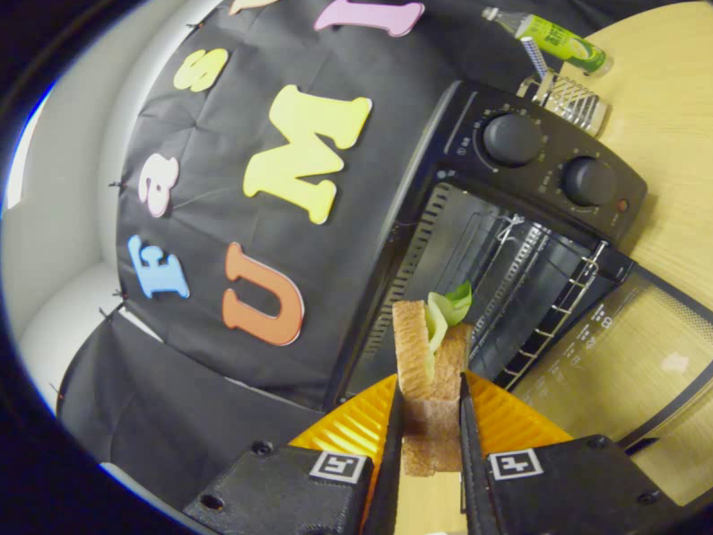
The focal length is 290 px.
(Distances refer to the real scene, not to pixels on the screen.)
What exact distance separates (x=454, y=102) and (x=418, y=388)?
166 mm

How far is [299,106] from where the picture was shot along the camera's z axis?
61.6 cm

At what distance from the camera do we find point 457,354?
122 mm

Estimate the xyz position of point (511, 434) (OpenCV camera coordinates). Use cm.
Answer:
(4.6, 6.5, 6.9)

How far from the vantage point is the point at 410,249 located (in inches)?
6.88

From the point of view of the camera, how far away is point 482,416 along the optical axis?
0.282 feet

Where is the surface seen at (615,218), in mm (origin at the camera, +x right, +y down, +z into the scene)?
(169, -38, 132)

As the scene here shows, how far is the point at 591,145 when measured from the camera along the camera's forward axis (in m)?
0.119

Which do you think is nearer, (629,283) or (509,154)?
(509,154)

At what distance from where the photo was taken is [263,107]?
2.131ft

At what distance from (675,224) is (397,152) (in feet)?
1.780

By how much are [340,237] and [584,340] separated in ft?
1.837

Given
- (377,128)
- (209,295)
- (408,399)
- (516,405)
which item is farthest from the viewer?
(209,295)

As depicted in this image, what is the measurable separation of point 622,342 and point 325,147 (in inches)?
26.91

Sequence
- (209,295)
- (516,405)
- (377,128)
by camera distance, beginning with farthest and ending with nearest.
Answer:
(209,295) > (377,128) > (516,405)

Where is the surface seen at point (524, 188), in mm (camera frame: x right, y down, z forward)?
(94, -54, 140)

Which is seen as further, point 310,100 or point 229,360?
point 229,360

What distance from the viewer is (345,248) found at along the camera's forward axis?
67.5cm

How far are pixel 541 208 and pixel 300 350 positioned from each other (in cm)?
80.2

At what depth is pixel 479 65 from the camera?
447mm

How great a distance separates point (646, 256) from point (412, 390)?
0.212 meters

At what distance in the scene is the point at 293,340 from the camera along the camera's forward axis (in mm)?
818
